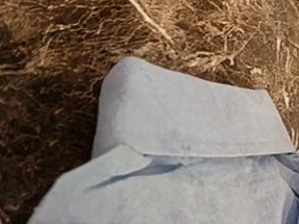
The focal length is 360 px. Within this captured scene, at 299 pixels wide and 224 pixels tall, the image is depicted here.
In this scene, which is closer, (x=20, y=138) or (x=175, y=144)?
(x=20, y=138)

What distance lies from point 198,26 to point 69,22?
8.8 cm

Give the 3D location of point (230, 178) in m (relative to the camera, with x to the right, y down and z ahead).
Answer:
(0.041, 0.032, 0.176)

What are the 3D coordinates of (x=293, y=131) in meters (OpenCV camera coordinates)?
(0.119, 0.013, 0.279)

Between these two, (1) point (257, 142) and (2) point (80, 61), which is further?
(1) point (257, 142)

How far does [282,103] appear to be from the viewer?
0.887ft

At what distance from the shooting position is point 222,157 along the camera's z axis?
0.175 m

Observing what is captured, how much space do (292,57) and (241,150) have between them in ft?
0.494

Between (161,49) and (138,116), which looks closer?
(138,116)

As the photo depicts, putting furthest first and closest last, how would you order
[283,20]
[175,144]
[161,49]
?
[283,20], [161,49], [175,144]

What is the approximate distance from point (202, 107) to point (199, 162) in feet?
0.092

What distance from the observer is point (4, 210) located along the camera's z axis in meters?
0.120

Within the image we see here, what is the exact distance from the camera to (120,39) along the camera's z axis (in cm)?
16.8

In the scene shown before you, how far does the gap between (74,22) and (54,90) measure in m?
0.033

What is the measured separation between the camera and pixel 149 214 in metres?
0.129

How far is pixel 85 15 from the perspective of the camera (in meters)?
0.157

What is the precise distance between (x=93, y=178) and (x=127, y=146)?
0.017 metres

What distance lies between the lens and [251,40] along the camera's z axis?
25.1 centimetres

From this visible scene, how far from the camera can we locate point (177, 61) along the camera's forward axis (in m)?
0.193

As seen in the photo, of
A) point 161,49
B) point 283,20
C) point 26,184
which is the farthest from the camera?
point 283,20

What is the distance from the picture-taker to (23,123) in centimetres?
13.0

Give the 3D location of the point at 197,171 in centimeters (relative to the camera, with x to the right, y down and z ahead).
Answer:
(2.2, 2.6, 15.8)

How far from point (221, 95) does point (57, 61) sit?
9.2 centimetres
